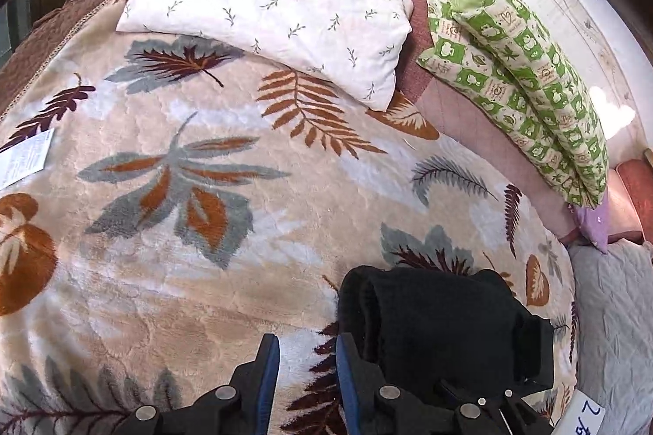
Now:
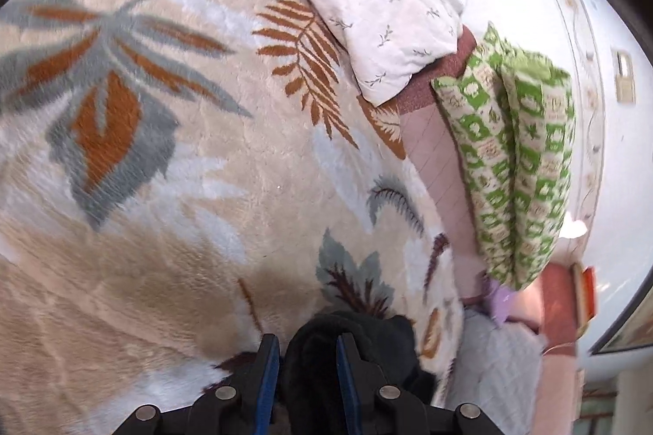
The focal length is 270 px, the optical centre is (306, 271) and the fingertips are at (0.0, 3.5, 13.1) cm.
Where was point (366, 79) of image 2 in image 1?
[363, 96]
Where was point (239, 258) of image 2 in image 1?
[318, 262]
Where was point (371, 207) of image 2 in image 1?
[418, 192]
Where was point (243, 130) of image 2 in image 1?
[289, 184]
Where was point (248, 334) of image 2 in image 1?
[337, 309]
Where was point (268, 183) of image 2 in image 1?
[320, 210]
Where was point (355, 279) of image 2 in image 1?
[424, 252]
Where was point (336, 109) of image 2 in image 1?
[352, 133]
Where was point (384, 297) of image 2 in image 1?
[462, 260]
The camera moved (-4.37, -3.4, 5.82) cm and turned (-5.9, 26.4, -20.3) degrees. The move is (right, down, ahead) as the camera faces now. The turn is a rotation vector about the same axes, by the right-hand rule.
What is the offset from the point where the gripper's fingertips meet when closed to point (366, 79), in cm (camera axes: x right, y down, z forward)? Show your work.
Match in image 1: (363, 96)
Lens distortion: too large to triangulate
Estimated depth ≈ 23.1 cm
Right of the camera ≈ 6.5 cm
Down from the camera ≈ -20.8 cm
From the fingertips = (right, down, depth) - fingertips = (6.5, -20.8, 23.1) - (0.0, 3.5, 13.1) = (6.5, -24.3, 10.0) cm
Would closing now pinch that exact spot? no
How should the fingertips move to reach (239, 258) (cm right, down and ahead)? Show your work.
Match in image 1: (318, 262)
Lens distortion: small
Without the rotation = (318, 262) rotated by (5.9, -26.4, 20.3) degrees = (197, 214)
Disparity in y = 214 - 258 = -44 px
Pixels from centre = 214 - 271 = -57 px
Depth = (focal length × move down - pixels from centre × move ahead) / disparity = (270 × (-3.4) - (-57) × 5.82) / (-44) = (-918 - (-331.74)) / (-44) = -586.26 / (-44) = 13.3 cm
Right of the camera = (x - centre x) × depth / focal length = (239 - 306) × 13.3 / 270 = -3.3 cm
Down from the camera = (y - centre y) × depth / focal length = (258 - 271) × 13.3 / 270 = -0.6 cm
From the fingertips = (right, down, depth) - fingertips = (-3.3, -0.6, 13.3) - (0.0, 3.5, 13.1) = (-3.3, -4.1, 0.2) cm
Would closing now pinch that exact spot? no
